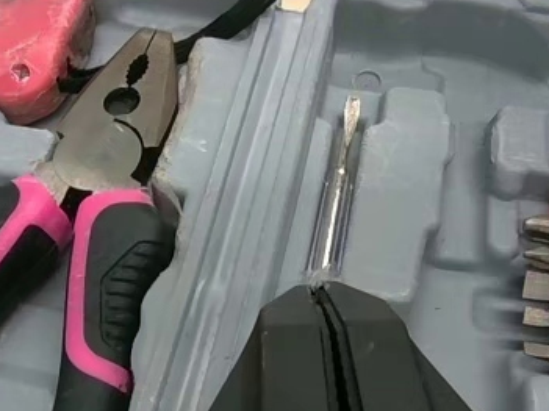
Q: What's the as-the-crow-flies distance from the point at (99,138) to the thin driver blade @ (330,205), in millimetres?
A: 58
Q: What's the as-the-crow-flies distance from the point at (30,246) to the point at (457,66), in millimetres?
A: 121
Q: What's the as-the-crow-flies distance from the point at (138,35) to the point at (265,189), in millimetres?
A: 62
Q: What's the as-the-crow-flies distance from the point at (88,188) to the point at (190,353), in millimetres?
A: 47
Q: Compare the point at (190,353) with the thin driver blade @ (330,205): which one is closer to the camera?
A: point at (190,353)
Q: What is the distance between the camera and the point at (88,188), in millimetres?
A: 142
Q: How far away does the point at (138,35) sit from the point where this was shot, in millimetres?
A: 170
